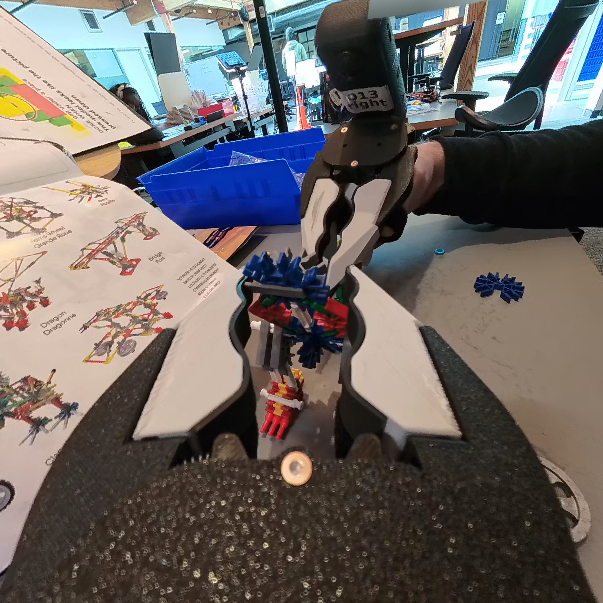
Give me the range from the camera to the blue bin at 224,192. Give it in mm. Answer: Around 428 millimetres
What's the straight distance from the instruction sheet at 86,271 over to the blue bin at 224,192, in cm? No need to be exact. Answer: Around 33 centimetres
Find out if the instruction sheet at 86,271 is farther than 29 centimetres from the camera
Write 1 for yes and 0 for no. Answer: 0
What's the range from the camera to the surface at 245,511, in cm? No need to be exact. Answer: Around 5 centimetres
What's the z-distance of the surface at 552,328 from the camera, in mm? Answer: Around 211 millimetres
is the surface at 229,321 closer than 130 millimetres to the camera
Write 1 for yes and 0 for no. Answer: 1
